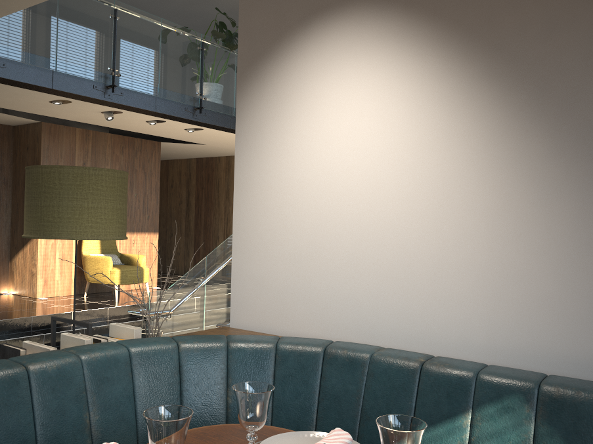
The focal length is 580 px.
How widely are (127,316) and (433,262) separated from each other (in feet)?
23.3

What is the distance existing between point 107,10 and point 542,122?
6.41m

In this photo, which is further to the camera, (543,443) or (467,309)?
(467,309)

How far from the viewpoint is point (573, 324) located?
1.72 metres

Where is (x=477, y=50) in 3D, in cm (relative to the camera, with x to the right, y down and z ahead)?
(59, -56, 190)

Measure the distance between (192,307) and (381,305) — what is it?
4.22 m

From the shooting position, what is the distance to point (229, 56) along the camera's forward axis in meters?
8.75

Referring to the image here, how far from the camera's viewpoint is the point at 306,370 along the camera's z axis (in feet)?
6.45

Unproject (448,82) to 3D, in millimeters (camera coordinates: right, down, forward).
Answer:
(506, -467, 1956)

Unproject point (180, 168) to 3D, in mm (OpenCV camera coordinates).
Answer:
(-2688, -1236, 13484)

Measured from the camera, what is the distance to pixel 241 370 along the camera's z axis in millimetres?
1986

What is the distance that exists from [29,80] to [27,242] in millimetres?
3521

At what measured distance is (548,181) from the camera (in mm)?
1770

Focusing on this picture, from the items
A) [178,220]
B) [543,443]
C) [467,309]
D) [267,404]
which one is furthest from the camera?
[178,220]

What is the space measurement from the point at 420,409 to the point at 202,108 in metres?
7.06

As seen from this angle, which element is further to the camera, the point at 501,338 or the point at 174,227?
the point at 174,227

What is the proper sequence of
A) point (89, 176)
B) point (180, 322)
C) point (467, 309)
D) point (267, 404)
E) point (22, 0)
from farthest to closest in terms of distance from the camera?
point (180, 322), point (22, 0), point (89, 176), point (467, 309), point (267, 404)

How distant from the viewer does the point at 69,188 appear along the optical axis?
2.32 meters

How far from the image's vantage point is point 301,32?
2.31m

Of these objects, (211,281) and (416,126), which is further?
(211,281)

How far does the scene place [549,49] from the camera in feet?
5.83

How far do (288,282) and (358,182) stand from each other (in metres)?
0.50

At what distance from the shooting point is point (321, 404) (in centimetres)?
192
